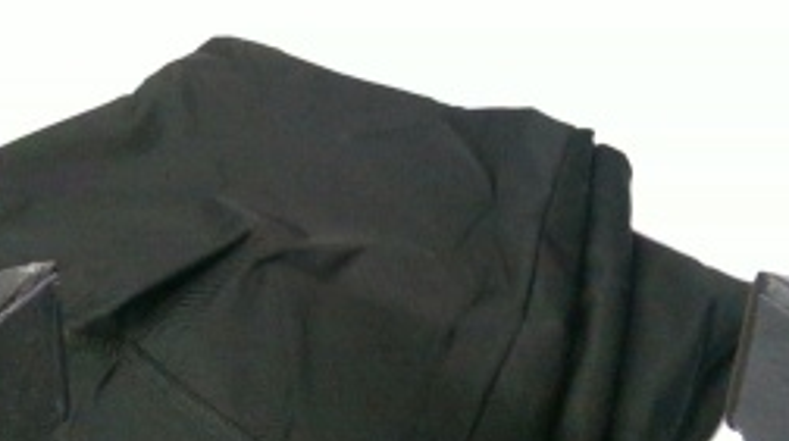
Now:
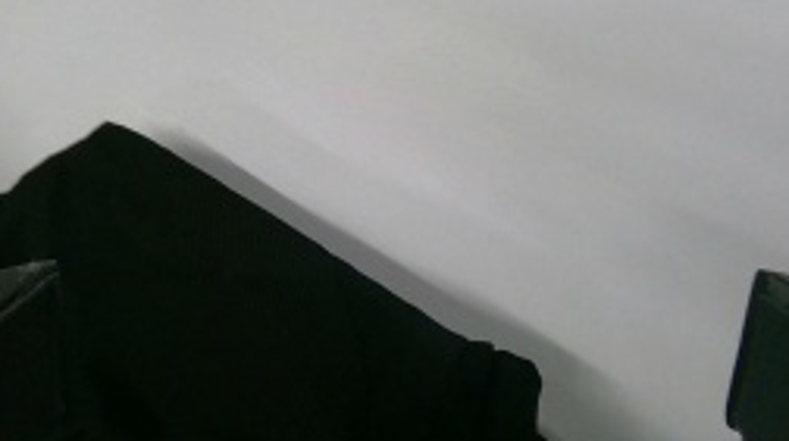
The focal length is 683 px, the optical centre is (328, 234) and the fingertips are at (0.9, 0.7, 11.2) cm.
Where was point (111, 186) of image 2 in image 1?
[229, 81]
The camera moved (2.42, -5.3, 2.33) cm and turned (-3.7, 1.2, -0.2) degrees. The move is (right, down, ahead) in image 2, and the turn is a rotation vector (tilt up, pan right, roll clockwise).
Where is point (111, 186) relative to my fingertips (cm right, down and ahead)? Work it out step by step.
In image 1: (229, 81)
Lens distortion: small
With the camera's turn undone = (229, 81) rotated by (3.7, -1.2, 0.2) degrees = (213, 33)
Disparity in y = 33 − 186 = -153 px
Pixels from centre = 33 − 234 = -201 px
Depth = (focal length × move down − pixels from centre × move ahead) ÷ disparity = (683 × (-5.3) − (-201) × 2.33) ÷ (-153) = (-3619.9 − (-468.33)) ÷ (-153) = -3151.57 ÷ (-153) = 20.6 cm
Right of the camera = (x − centre x) × depth ÷ focal length = (111 − 328) × 20.6 ÷ 683 = -6.5 cm
Down from the camera = (y − centre y) × depth ÷ focal length = (186 − 234) × 20.6 ÷ 683 = -1.4 cm
From the fingertips = (right, down, depth) − fingertips = (-6.5, -1.4, 20.6) − (0.9, 0.7, 11.2) = (-7.4, -2.1, 9.4) cm
If I closed now, would that point be between the fingertips? no
